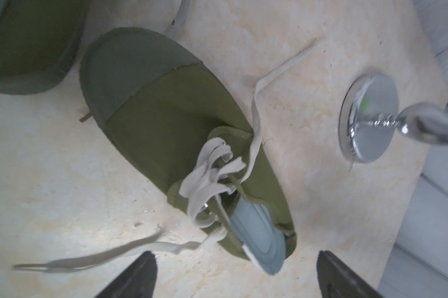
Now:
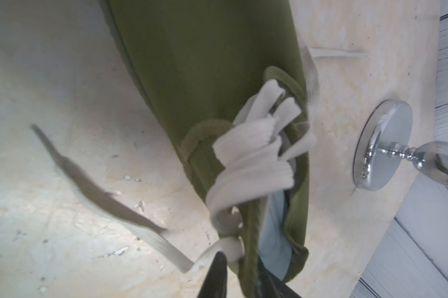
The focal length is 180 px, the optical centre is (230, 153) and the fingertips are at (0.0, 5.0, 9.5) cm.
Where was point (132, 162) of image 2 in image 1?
[146, 201]
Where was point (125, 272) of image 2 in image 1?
[161, 271]
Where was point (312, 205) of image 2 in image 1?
[304, 192]
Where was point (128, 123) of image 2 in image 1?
[137, 179]
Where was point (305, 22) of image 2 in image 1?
[247, 59]
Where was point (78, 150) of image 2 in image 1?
[113, 203]
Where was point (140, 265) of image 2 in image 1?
[169, 265]
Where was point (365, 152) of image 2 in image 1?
[347, 131]
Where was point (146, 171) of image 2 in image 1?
[156, 204]
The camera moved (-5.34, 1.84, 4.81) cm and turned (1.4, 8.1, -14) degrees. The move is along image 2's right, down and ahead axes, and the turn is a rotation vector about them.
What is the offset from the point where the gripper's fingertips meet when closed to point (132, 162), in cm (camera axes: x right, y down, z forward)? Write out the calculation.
Match in image 1: (146, 201)
Lens distortion: small
With the camera's turn undone = (146, 201) rotated by (-1.4, -8.1, 14) degrees = (101, 183)
Parallax in x = 101 - 132 = -31 px
Pixels from centre = 101 - 230 = -129 px
Depth = (focal length · move right - pixels from centre · move ahead) / parallax = (180 · (-5.34) - (-129) · 4.81) / (-31) = (-961.2 - (-620.49)) / (-31) = -340.71 / (-31) = 11.0 cm
Right of the camera = (x - centre x) · depth / focal length = (132 - 230) · 11.0 / 180 = -6.0 cm
Down from the camera = (y - centre y) · depth / focal length = (162 - 153) · 11.0 / 180 = 0.6 cm
From the fingertips = (right, down, depth) - fingertips = (-6.0, 0.6, 11.0) - (0.0, 5.0, 9.5) = (-6.0, -4.4, 1.5) cm
Between the fingers? no
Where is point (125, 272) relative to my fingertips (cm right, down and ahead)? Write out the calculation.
Match in image 1: (161, 271)
Lens distortion: small, but non-square pixels can throw off triangulation
Depth ≈ 13.2 cm
Right of the camera ≈ -7.8 cm
Down from the camera ≈ 8.2 cm
From the fingertips = (right, down, depth) - fingertips = (-7.8, 8.2, 13.2) - (0.0, 5.0, 9.5) = (-7.8, 3.2, 3.7) cm
Between the fingers? no
